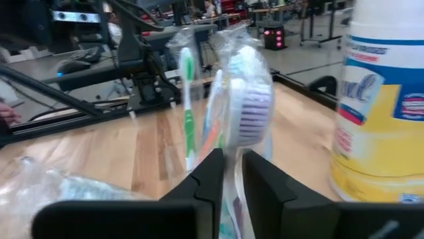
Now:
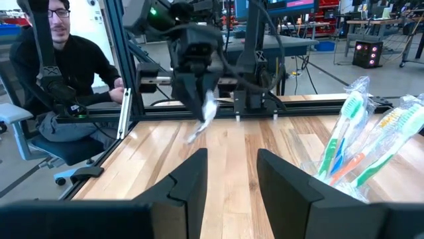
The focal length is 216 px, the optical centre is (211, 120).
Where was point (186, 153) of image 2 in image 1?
[63, 167]
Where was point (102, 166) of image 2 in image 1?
out of view
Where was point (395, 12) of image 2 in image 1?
[288, 1]
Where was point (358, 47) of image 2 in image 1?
[266, 32]
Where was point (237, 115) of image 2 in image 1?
[130, 111]
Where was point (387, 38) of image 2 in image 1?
[287, 23]
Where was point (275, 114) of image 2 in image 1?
[172, 102]
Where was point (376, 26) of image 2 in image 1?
[277, 13]
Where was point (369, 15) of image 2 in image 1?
[269, 4]
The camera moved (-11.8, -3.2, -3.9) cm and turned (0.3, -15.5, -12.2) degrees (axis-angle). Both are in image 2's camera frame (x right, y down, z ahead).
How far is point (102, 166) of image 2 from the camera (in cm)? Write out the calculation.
Same point in image 1: out of view, so can't triangulate
Depth ≈ 47.0 cm
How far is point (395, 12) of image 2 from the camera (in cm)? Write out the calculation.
Same point in image 1: (288, 1)
Lens distortion: small
With the camera's turn undone = (288, 1) rotated by (-0.3, 15.5, 12.2) degrees = (392, 11)
Disparity in x = 392 - 395 = -3 px, too small to triangulate
Depth ≈ 445.7 cm
